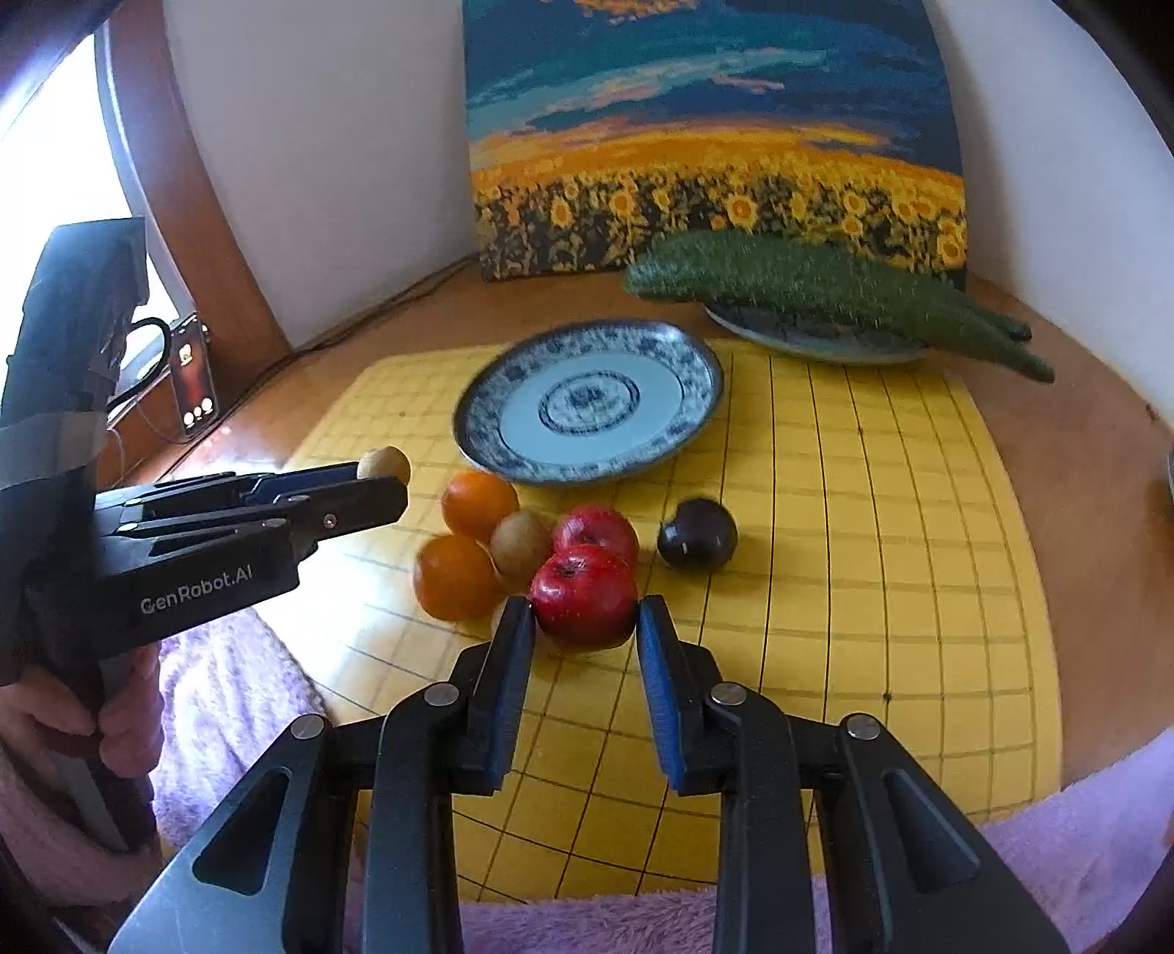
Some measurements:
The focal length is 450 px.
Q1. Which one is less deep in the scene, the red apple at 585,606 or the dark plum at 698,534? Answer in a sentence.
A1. The red apple at 585,606 and the dark plum at 698,534 differ in depth, and the closer of them is the red apple.

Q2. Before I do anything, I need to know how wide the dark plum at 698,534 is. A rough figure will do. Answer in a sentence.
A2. From the image, the width of the dark plum at 698,534 is estimated at 3 cm.

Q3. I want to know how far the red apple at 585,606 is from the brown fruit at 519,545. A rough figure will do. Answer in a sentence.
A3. The direct distance between the red apple at 585,606 and the brown fruit at 519,545 works out to 6 cm.

